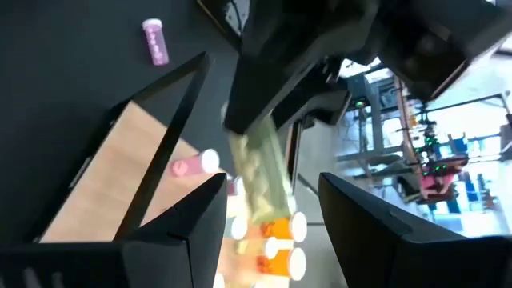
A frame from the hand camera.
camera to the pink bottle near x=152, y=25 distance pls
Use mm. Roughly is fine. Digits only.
378
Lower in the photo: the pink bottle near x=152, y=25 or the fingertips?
the fingertips
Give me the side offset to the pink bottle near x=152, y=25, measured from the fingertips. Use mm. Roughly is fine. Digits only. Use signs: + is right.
-161
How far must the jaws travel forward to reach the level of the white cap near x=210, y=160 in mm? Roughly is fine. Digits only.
182
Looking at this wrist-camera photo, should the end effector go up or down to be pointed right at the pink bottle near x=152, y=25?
up
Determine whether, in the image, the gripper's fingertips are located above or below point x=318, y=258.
above
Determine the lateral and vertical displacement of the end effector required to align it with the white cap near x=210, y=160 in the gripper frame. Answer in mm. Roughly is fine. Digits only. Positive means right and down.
(-62, 71)
